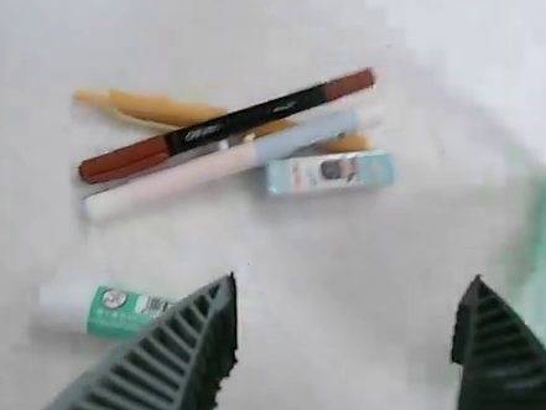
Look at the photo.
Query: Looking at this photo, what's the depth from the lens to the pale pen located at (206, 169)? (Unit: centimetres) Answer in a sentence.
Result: The range from the camera to the pale pen located at (206, 169) is 23.5 cm.
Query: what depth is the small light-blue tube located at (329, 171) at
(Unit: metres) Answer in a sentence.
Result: The camera sees the small light-blue tube located at (329, 171) at a depth of 0.238 m.
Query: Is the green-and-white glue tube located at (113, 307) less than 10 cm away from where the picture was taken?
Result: No.
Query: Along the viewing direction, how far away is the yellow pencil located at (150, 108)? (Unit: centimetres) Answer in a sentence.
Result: The distance from the camera to the yellow pencil located at (150, 108) is 23.9 cm.
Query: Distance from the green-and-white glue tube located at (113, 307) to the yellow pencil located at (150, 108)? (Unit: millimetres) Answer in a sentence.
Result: Measured point to point, the yellow pencil located at (150, 108) and the green-and-white glue tube located at (113, 307) are 85 mm apart.
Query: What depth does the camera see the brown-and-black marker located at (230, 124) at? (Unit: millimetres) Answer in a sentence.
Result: From the viewpoint of this photo, the brown-and-black marker located at (230, 124) is 237 mm away.
